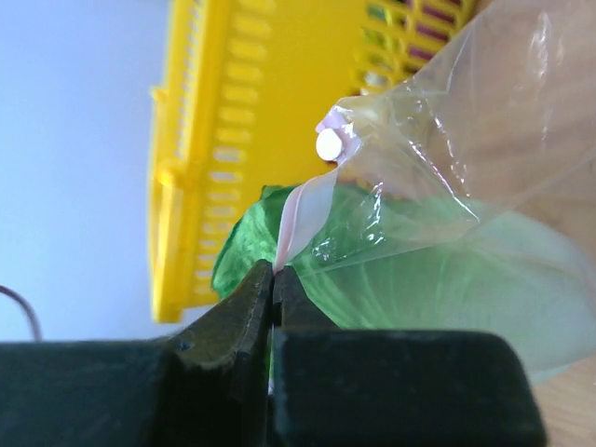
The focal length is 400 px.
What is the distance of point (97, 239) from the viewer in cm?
74.7

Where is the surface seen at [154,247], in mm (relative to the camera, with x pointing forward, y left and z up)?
(476, 173, -28)

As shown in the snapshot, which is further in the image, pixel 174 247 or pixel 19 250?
pixel 19 250

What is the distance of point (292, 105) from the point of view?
12.29 inches

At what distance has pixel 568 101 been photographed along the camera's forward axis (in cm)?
27.2

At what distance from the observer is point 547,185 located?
0.283 meters

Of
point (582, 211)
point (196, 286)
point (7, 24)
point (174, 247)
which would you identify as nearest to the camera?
point (582, 211)

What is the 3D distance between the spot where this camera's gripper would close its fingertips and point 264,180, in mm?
193

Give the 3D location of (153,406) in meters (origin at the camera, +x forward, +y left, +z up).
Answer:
(0.033, 0.012, -0.015)

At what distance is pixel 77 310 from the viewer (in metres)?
0.730

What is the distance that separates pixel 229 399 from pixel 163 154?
0.570 metres

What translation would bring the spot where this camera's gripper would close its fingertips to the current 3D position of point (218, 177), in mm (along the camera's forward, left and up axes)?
(163, 54, 53)

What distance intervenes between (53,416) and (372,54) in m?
0.337

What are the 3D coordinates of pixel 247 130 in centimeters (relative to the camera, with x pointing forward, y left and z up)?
(30.8, 3.9, 7.2)

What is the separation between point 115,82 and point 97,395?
0.864 m

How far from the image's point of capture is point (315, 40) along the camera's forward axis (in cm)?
29.6

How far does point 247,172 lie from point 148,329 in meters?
0.575

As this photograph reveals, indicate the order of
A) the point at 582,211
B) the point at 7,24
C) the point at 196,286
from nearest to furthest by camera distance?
the point at 582,211 < the point at 196,286 < the point at 7,24

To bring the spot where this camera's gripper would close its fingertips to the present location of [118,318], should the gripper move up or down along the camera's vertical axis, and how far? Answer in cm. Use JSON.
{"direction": "down", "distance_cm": 16.5}

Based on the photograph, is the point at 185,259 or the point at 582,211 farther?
the point at 185,259

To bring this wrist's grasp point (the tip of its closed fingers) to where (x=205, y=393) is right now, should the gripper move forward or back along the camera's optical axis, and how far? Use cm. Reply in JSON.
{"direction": "back", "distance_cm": 10.1}

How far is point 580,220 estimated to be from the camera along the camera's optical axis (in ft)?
0.856

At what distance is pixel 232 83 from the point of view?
0.285 m

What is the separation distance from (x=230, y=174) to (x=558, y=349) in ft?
0.843

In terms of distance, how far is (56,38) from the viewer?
729 millimetres

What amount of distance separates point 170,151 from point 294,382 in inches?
23.15

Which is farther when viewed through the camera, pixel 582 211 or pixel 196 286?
pixel 196 286
